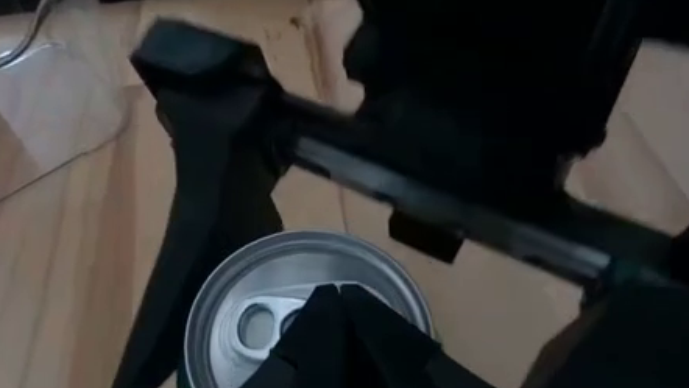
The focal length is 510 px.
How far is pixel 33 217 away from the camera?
0.872 feet

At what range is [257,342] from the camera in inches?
4.13

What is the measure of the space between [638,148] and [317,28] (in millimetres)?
213

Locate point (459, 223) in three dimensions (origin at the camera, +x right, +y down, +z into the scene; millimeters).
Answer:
(28, 8, 130)

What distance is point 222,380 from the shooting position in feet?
0.330

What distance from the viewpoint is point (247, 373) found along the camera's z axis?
0.100 m

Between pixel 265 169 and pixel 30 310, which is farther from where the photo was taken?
pixel 30 310

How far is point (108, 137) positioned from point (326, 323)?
269 mm

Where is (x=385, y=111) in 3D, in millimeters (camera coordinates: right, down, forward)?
(10, -21, 134)

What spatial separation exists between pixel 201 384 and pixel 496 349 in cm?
15.9

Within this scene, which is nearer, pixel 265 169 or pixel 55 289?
pixel 265 169

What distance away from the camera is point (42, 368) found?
214mm

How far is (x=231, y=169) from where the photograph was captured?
0.397 ft

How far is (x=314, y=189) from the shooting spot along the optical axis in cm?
27.7

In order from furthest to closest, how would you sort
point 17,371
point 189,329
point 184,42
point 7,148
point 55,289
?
point 7,148, point 55,289, point 17,371, point 184,42, point 189,329

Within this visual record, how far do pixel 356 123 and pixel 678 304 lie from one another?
7.9cm

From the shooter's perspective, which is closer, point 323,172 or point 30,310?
point 323,172

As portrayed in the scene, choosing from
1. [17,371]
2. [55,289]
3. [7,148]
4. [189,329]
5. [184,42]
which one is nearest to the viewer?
[189,329]

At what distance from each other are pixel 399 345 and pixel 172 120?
0.270ft

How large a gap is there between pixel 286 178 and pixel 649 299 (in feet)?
0.668

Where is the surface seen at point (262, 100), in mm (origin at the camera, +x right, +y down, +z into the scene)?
(-20, -23, 124)

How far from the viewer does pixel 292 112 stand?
0.136 m

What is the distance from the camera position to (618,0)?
0.331 feet
